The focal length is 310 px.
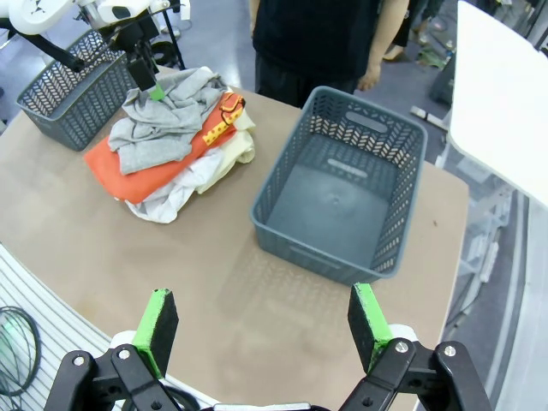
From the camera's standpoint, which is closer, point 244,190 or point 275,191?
point 275,191

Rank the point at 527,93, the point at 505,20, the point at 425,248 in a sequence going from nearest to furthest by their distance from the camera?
the point at 425,248 → the point at 527,93 → the point at 505,20

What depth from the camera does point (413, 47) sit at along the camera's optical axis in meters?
2.292

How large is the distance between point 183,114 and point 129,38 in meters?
0.155

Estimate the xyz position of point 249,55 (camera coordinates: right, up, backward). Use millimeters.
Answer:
(-176, 1142, -2052)

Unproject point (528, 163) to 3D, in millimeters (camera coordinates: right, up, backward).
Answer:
(734, 144, -672)

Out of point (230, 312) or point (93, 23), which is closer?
point (93, 23)

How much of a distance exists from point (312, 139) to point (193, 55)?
6.069 ft

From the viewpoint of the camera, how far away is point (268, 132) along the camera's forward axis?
0.643 meters

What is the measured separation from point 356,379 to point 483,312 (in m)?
1.358

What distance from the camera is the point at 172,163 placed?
48.6cm

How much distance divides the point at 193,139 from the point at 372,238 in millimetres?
358

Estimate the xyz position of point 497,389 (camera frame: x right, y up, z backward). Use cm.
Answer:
(118.9, -93.7, -115.0)

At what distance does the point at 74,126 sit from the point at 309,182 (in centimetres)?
50.8

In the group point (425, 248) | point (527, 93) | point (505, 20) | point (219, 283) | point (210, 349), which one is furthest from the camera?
point (505, 20)

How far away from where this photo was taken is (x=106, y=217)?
0.545 meters

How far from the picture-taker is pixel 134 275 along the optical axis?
503mm

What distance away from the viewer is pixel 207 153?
0.528m

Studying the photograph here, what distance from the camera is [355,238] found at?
54.7 cm

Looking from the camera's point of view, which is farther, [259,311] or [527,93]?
[527,93]

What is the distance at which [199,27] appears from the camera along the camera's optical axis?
2.213 m

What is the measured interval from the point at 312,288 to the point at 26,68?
326.8 centimetres

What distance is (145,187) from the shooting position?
1.550ft
